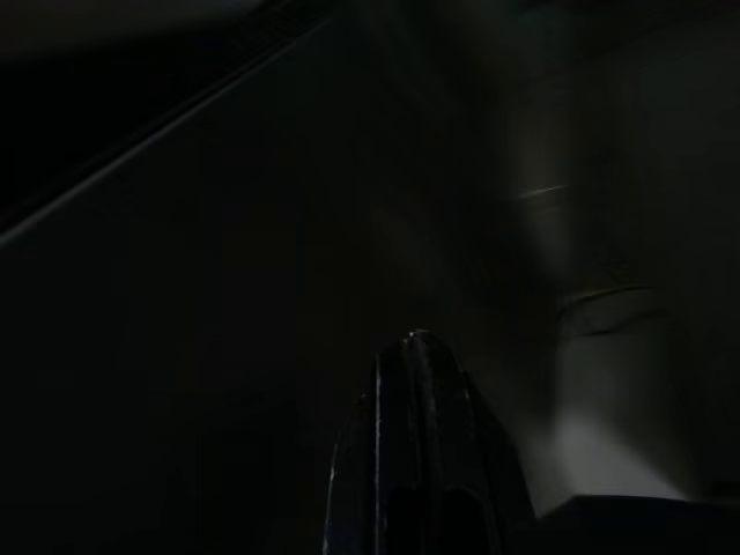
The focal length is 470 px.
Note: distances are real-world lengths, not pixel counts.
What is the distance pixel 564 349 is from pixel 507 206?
288 mm

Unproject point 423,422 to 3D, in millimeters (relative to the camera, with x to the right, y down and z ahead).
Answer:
(9, 25, 77)

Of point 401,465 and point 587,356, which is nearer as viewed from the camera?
point 401,465

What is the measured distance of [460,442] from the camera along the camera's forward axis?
74mm

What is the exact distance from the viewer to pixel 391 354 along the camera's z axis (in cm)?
10.0

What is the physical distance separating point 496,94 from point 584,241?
11.95 inches

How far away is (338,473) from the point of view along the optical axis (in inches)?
3.04

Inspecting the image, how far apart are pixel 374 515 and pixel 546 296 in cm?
86.5

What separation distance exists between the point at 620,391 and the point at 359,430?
2.855 ft

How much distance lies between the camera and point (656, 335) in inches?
31.68

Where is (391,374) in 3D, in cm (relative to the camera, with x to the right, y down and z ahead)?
(0.4, 2.0, 9.0)

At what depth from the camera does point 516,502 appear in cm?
6.8

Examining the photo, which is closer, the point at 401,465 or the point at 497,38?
the point at 401,465

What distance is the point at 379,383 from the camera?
8.8 cm

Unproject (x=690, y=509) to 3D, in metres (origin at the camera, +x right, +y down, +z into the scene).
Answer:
(0.047, 0.035, 0.068)

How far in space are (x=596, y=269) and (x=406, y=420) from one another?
86.4 centimetres

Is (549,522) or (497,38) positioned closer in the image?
(549,522)

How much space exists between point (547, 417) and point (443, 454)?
0.86 metres

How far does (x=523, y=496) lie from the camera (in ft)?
0.23

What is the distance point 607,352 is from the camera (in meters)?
0.83

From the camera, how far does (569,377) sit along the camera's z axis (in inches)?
33.30
